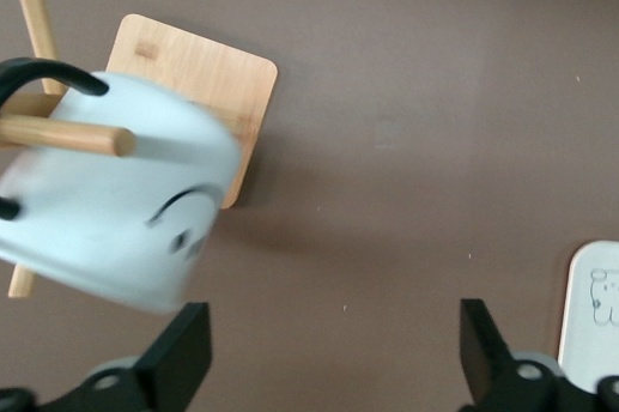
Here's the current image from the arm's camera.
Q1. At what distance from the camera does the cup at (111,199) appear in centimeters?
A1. 17.8

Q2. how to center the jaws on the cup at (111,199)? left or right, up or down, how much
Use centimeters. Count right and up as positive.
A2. (-8.8, 3.8)

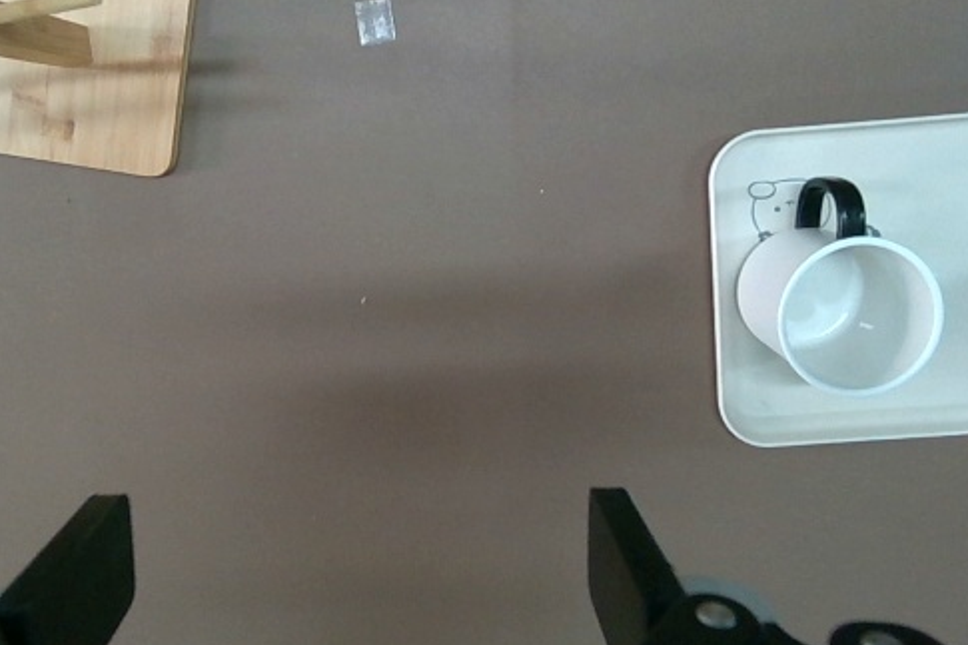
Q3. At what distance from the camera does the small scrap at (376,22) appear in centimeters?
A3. 52.7

